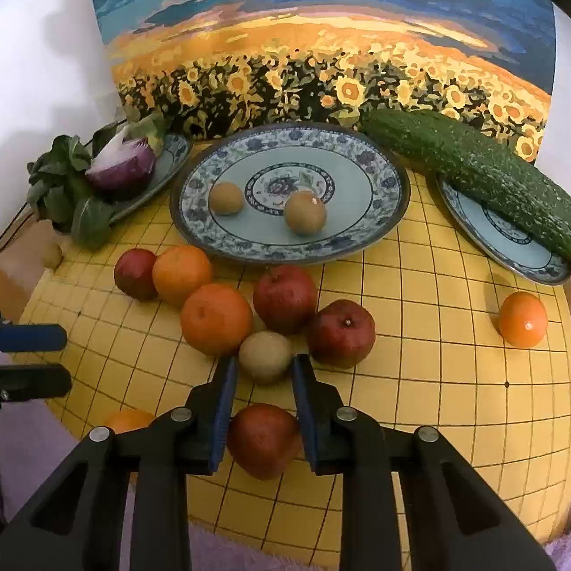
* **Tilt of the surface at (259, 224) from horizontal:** 2 deg
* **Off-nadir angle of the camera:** 33 deg
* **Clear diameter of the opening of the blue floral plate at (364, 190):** 16 centimeters
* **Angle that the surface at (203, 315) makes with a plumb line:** 82 deg
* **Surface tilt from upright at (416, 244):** 90 deg
